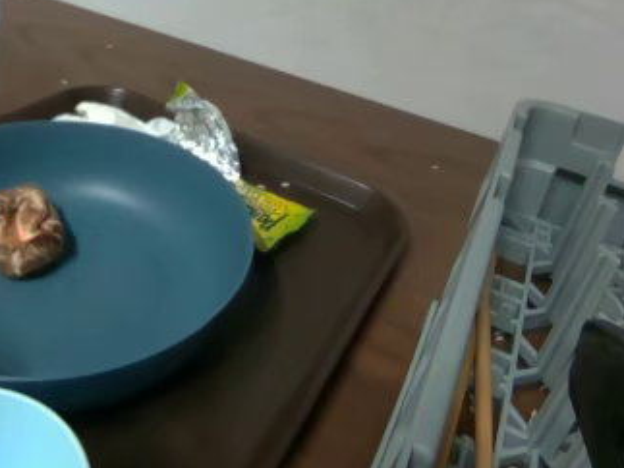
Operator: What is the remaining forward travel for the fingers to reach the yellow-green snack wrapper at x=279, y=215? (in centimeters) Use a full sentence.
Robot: The forward distance from the fingertips along the gripper's pointing direction to the yellow-green snack wrapper at x=279, y=215 is 29.4 cm.
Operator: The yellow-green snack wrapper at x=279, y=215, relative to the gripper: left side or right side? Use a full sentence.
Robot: To bring the tool in line with the yellow-green snack wrapper at x=279, y=215, nudge it right.
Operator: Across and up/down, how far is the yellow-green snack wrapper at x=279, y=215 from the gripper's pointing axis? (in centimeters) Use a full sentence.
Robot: Aligning the claw with the yellow-green snack wrapper at x=279, y=215 in the gripper's own frame takes 1.6 cm to the right and 14.6 cm down.
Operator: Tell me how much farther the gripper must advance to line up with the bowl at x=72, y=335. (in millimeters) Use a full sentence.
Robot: Along the tool axis, the bowl at x=72, y=335 sits beyond the tool tip by 172 mm.
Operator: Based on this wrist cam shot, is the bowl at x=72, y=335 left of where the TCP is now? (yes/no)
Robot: yes
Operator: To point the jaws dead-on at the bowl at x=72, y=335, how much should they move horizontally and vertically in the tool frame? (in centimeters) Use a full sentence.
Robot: The sideways and vertical offset from the gripper's axis to the bowl at x=72, y=335 is 9.1 cm to the left and 14.3 cm down.
